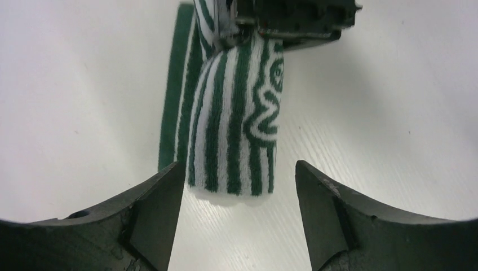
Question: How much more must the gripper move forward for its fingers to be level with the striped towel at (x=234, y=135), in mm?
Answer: That'd be 52 mm.

